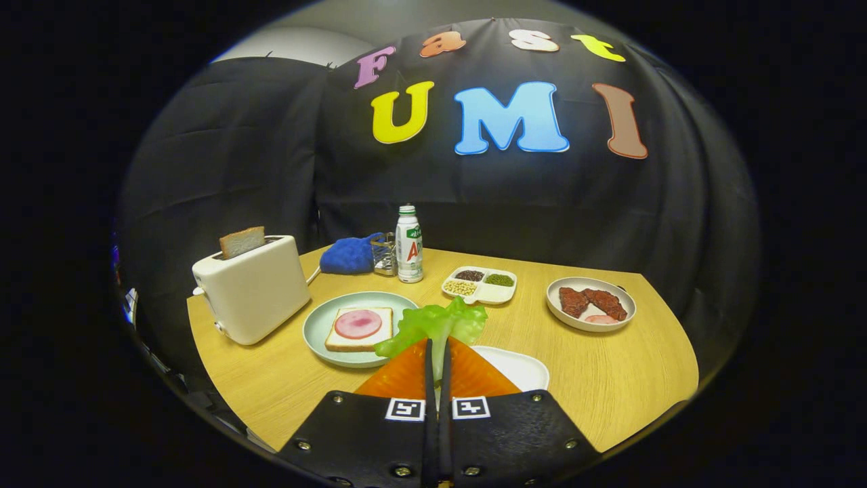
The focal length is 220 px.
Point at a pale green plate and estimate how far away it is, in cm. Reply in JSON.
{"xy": [325, 315], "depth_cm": 35.8}
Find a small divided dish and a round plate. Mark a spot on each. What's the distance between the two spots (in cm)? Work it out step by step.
Small divided dish: at (481, 285), depth ≈ 50.3 cm
Round plate: at (591, 303), depth ≈ 37.1 cm
Gap across the image ≈ 22.2 cm
Depth gap = 50.3 − 37.1 = 13.2 cm
Distance = √(gap across the image² + depth gap²) = √(22.2² + 13.2²) = 25.8 cm
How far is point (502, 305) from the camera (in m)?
0.438
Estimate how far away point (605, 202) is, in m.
0.494
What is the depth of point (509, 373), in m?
0.245
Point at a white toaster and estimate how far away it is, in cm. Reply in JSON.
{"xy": [254, 288], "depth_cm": 26.7}
